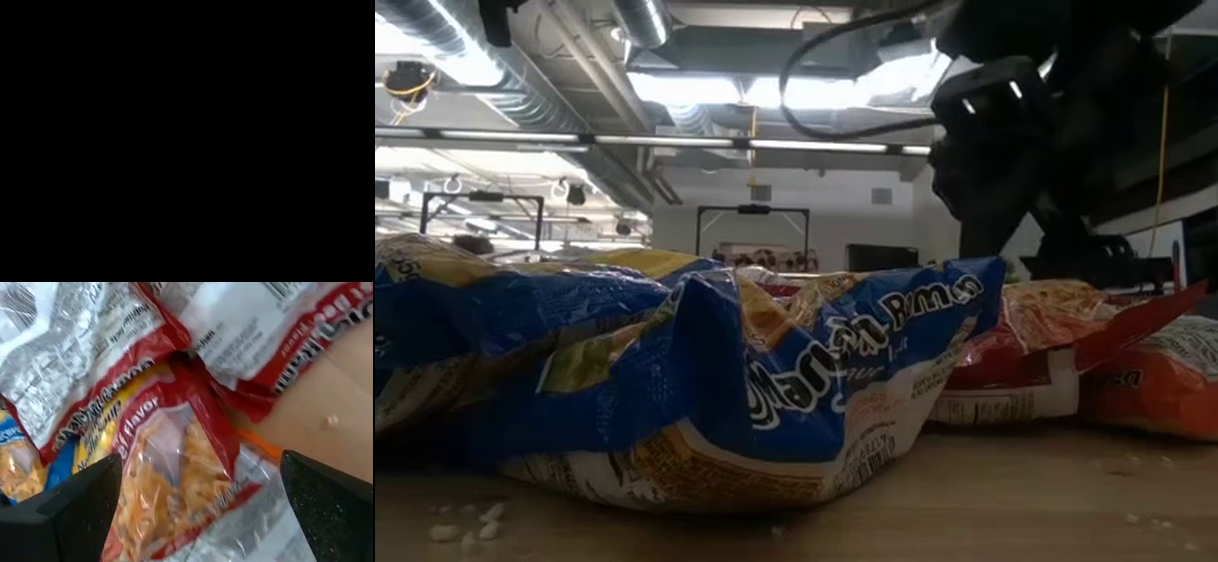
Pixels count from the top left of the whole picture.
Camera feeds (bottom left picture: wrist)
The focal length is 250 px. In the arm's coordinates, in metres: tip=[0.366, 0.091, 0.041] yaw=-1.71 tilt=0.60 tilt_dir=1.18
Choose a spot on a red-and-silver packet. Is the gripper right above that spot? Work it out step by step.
Red-and-silver packet: pixel (179, 457)
Spot straight below the gripper: (216, 456)
Gap right in the image: about -0.016 m
Gap up in the image: about -0.001 m
Image right, in the arm's axes = (cos(yaw), sin(yaw)) = (cos(-1.71), sin(-1.71)) = (-0.139, -0.990)
Image up, in the arm's axes = (-sin(yaw), cos(yaw)) = (0.990, -0.139)
Move = gap right * image right + gap up * image up = -0.016 * (-0.139, -0.990) + (-0.001) * (0.990, -0.139) = (0.001, 0.016) m
Target = tip + move = (0.366, 0.091) + (0.001, 0.016) = (0.367, 0.107) m
Distance to move = sqrt(0.001^2 + 0.016^2) = 0.016 m
Lined up (within 0.02 m)? 0.016 < 0.02, so yes
